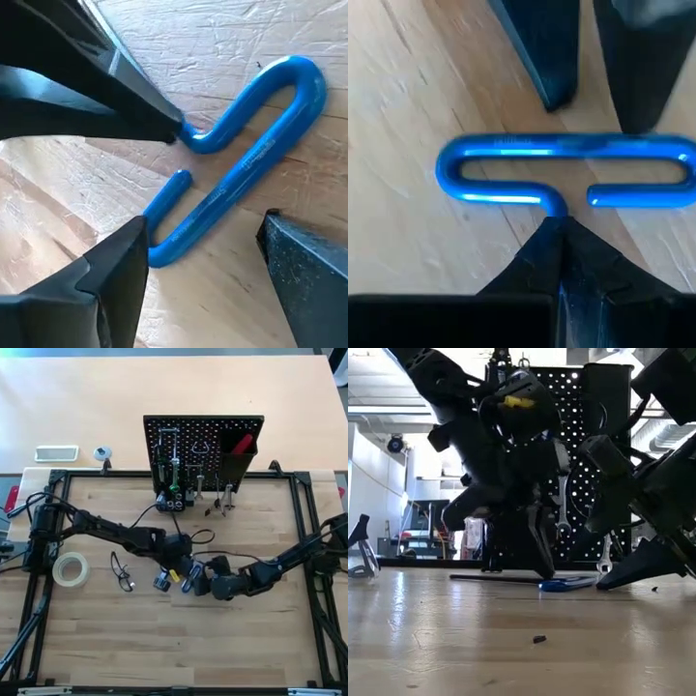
How far is the spot at pixel (474,66) from where the picture was taken? 14 centimeters
how much further back is the spot at pixel (582,42) compared to the spot at pixel (640,120) 5 centimeters
How far away does the blue-handled hex key located at (570,145) sit from the point where this was shot? 12 centimeters
What distance is the spot at pixel (546,241) from the camera at? 8 centimeters
Find the distance between the spot at pixel (463,181) and the camera. 13 centimeters
What is the direct line distance between the spot at pixel (546,241) and the blue-handled hex key located at (570,145)? 5 centimeters
If I'm looking through this camera, how far away is the spot at pixel (691,41)? 8 centimeters
